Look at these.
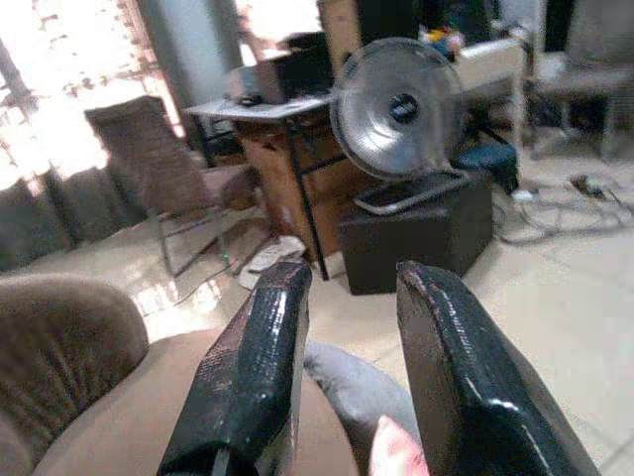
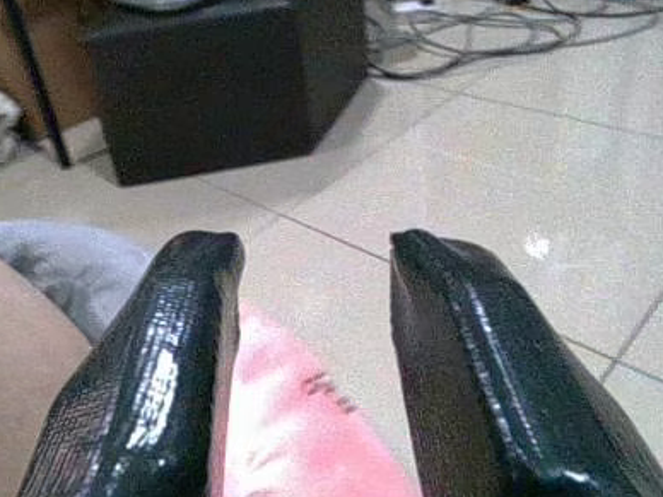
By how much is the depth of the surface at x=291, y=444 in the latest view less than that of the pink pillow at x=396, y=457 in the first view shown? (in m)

0.168 m

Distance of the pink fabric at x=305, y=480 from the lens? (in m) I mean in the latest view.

0.375 m

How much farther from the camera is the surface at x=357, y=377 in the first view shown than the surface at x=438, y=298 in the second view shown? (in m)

0.660 m

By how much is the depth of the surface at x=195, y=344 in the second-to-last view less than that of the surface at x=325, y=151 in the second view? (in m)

0.414 m

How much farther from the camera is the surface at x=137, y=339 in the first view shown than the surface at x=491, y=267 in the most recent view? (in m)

0.765 m

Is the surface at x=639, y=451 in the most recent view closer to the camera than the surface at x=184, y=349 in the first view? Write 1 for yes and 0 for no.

1

